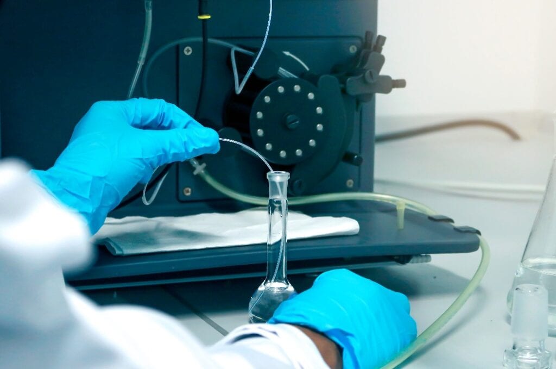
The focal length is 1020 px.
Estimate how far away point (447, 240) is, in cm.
85.9
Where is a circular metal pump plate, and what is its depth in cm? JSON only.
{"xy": [287, 121], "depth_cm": 91.9}
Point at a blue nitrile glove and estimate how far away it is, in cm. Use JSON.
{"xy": [121, 154], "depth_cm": 81.1}
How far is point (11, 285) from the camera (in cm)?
47.8
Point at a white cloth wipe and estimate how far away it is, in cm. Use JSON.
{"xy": [209, 230], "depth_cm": 86.0}
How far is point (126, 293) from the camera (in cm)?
86.1
